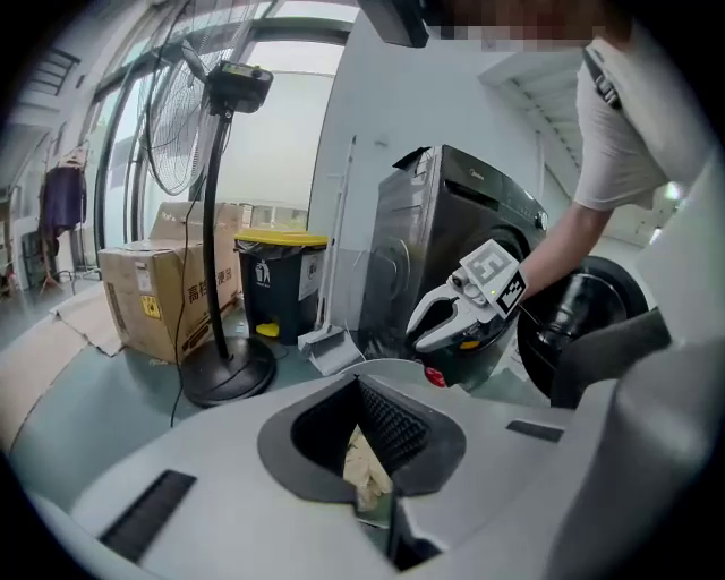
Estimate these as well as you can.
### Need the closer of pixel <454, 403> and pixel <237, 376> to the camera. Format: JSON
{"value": "pixel <454, 403>"}

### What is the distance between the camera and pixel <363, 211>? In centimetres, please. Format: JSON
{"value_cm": 95.3}

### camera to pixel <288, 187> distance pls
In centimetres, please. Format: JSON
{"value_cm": 102.7}

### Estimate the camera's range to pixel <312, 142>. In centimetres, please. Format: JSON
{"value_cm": 94.7}

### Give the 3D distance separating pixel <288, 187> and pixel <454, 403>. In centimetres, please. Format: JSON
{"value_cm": 135.5}

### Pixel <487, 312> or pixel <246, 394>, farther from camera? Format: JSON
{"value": "pixel <246, 394>"}

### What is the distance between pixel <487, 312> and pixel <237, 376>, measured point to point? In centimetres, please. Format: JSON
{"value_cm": 73.5}

